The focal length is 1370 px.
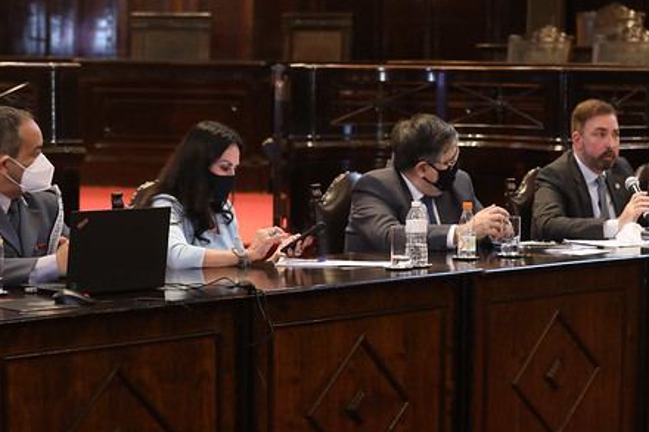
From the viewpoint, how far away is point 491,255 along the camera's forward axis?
15.4ft

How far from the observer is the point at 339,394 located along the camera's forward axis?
13.2 ft

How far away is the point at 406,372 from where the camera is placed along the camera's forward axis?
13.7ft

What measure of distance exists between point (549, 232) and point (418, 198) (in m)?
0.65

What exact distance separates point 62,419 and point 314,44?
9.71 m

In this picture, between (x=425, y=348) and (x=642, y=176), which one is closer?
(x=425, y=348)

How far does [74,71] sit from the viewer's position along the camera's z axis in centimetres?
773

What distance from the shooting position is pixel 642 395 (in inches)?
187

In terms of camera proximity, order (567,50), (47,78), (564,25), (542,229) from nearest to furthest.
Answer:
(542,229)
(47,78)
(567,50)
(564,25)

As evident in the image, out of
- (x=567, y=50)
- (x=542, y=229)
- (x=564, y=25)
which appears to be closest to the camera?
(x=542, y=229)

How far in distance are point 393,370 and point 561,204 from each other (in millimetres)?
1502

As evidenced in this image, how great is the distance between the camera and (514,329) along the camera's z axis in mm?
4409

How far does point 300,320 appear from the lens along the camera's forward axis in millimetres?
3925

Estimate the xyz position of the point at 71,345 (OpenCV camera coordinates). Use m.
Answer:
(-0.64, 0.33, 3.48)

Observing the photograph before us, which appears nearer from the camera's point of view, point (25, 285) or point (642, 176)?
point (25, 285)

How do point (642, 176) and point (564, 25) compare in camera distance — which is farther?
point (564, 25)

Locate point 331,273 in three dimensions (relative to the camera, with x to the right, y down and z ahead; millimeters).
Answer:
(20, 176, 4208)

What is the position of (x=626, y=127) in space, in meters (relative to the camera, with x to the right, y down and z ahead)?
(1.81, -0.53, 8.21)

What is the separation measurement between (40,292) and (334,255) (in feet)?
3.80

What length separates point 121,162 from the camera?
12.5 m

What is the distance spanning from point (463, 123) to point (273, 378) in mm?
5013

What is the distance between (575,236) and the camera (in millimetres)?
5221

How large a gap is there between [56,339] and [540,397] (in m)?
1.73
